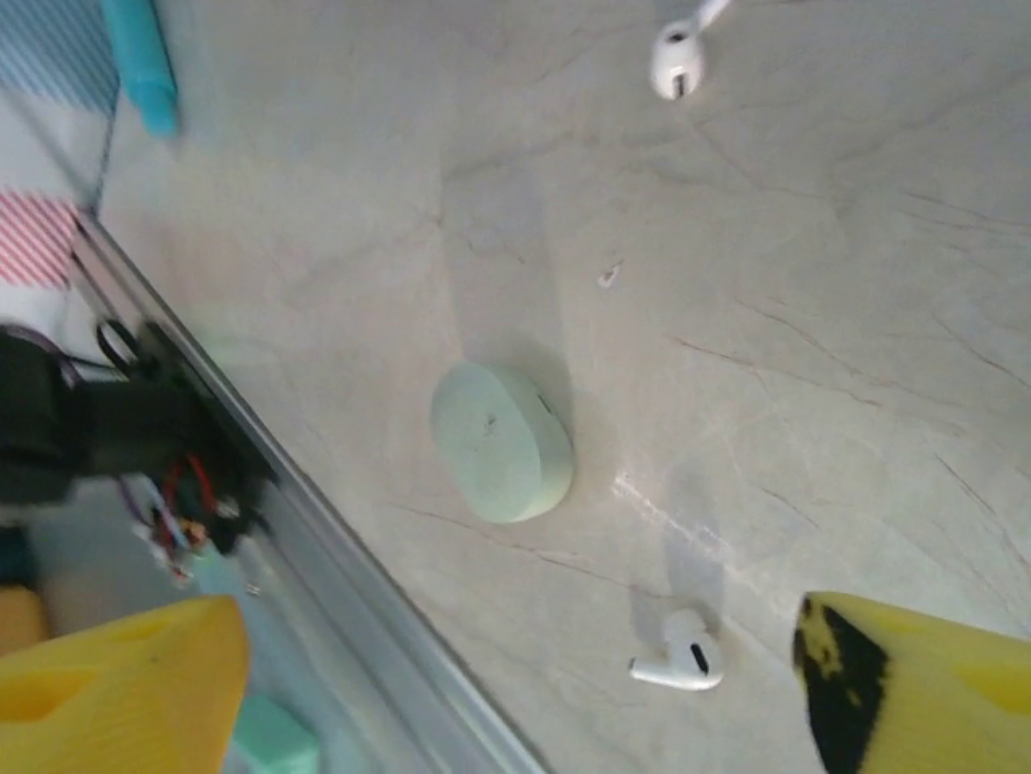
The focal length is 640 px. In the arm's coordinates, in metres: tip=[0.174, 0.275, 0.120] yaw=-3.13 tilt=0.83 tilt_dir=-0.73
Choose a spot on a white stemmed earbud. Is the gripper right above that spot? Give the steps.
White stemmed earbud: pixel (677, 661)
Going straight down, the gripper lands at: (765, 530)
Error right in the image: about -0.022 m
Error up in the image: about -0.039 m
Image right, in the arm's axes = (cos(yaw), sin(yaw)) = (cos(-3.13), sin(-3.13)) = (-1.000, -0.012)
Image up, in the arm's axes = (-sin(yaw), cos(yaw)) = (0.012, -1.000)
Move = error right * image right + error up * image up = -0.022 * (-1.000, -0.012) + (-0.039) * (0.012, -1.000) = (0.022, 0.039) m
Target = tip + move = (0.174, 0.275) + (0.022, 0.039) = (0.196, 0.314) m
Distance to move = sqrt(0.022^2 + 0.039^2) = 0.045 m
Lined up (within 0.02 m)? 0.045 >= 0.02, so no
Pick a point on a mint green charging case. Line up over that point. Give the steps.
Mint green charging case: pixel (501, 441)
Going straight down, the gripper lands at: (765, 530)
Error right in the image: about -0.079 m
Error up in the image: about 0.025 m
Image right, in the arm's axes = (cos(yaw), sin(yaw)) = (cos(-3.13), sin(-3.13)) = (-1.000, -0.012)
Image up, in the arm's axes = (-sin(yaw), cos(yaw)) = (0.012, -1.000)
Move = error right * image right + error up * image up = -0.079 * (-1.000, -0.012) + 0.025 * (0.012, -1.000) = (0.079, -0.024) m
Target = tip + move = (0.174, 0.275) + (0.079, -0.024) = (0.253, 0.251) m
Distance to move = sqrt(0.079^2 + (-0.024)^2) = 0.083 m
Lined up before moving (within 0.02 m)? 0.083 >= 0.02, so no
